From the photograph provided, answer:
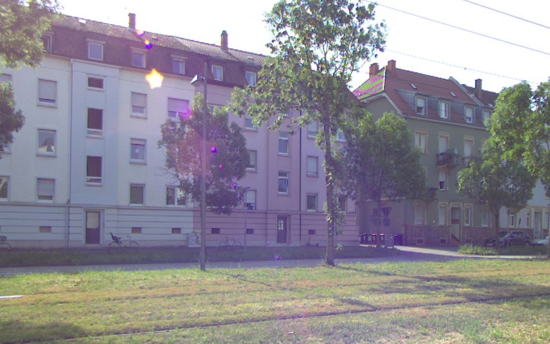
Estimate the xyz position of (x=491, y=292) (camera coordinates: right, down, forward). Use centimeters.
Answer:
(435, 233, 984)

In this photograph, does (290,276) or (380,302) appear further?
(290,276)

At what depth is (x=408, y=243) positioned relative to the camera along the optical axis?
139ft

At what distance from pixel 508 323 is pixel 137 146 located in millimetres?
31954

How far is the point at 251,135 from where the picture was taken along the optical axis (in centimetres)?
3981

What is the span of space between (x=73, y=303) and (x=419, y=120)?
46053 millimetres

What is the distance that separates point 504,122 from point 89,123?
2897 cm

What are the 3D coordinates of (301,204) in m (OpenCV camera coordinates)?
(2.22, 2.67, 41.75)

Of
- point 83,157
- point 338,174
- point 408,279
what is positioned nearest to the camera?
point 408,279

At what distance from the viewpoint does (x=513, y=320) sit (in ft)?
22.1

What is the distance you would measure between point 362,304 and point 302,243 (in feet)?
91.9

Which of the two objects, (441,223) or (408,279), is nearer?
(408,279)

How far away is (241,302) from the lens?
8033mm

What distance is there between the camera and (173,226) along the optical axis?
36.0m

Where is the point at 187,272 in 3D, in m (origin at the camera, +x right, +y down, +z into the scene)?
(-2.43, 2.65, 13.27)

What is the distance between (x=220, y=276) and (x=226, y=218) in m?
25.8

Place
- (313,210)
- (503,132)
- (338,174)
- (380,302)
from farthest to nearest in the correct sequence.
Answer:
(313,210), (503,132), (338,174), (380,302)

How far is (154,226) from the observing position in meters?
35.0

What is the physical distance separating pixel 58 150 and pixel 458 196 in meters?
39.1

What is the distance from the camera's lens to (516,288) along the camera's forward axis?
10414mm

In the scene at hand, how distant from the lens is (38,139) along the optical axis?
118 ft

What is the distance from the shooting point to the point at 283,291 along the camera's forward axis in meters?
9.63

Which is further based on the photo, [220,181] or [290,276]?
[220,181]
